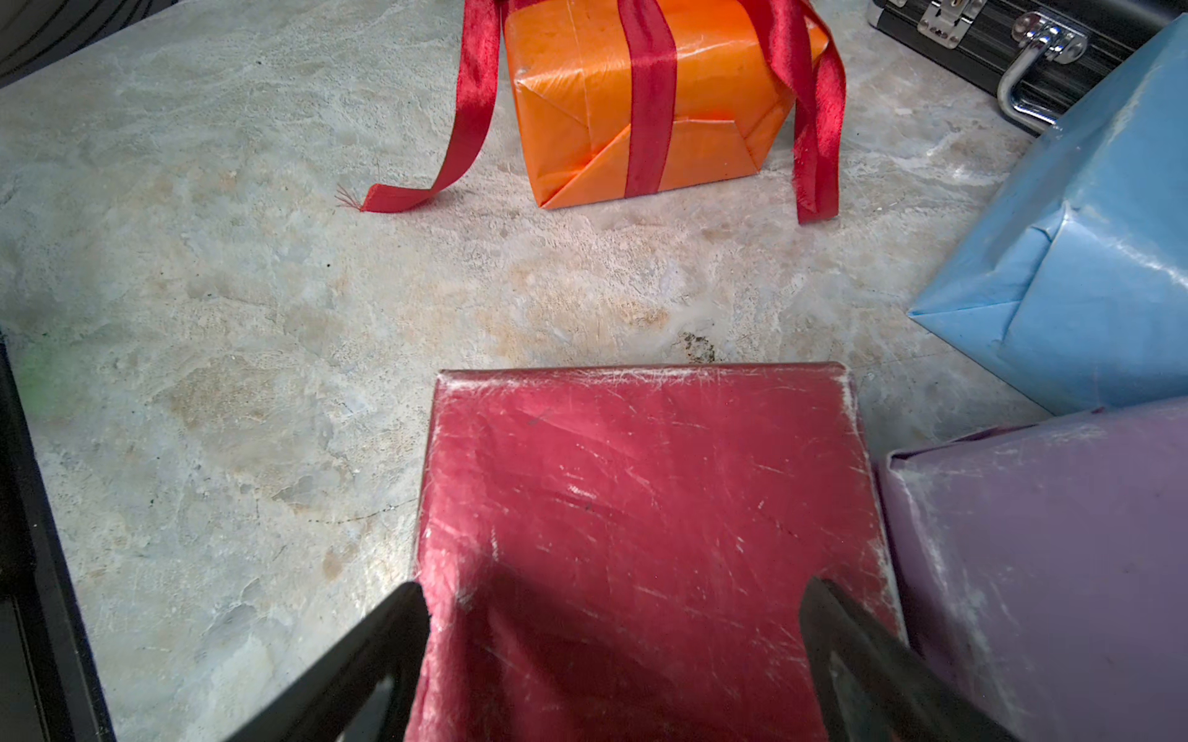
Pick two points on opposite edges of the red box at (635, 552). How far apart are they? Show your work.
Physical span: about 12.6 cm
Edges: (417, 552), (886, 552)
Span in pixels = 886 - 417 = 469 px
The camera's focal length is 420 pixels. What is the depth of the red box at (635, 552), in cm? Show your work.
Distance = focal length * physical span / span in pixels = 420 * 12.6 / 469 = 11.3 cm
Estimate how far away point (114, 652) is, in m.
0.173
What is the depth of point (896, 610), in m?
0.107
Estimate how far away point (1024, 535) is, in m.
0.110
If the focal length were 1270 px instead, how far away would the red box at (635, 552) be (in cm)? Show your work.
Distance = focal length * physical span / span in pixels = 1270 * 12.6 / 469 = 34.1 cm
